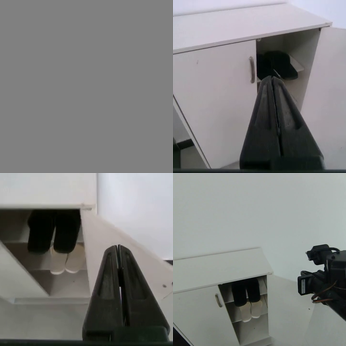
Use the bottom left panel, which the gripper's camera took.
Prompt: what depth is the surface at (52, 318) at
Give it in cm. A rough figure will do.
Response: The camera is 108 cm from the surface at (52, 318).

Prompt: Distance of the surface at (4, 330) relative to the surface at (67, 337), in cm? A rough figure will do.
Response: Around 41 cm.

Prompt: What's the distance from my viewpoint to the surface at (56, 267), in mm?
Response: Estimated at 773 mm.

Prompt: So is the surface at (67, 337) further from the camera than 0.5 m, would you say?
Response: Yes.

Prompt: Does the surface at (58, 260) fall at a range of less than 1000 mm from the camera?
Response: Yes.

